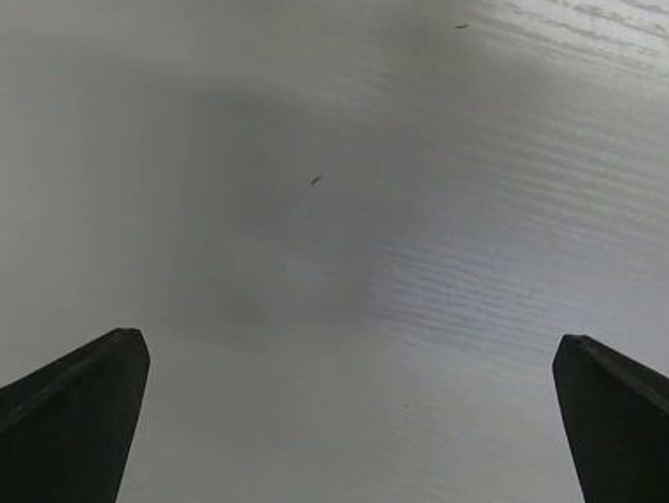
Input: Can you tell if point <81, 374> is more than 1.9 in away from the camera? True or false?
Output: true
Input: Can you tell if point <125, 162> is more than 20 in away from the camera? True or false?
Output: false
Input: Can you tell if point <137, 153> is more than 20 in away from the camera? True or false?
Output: false
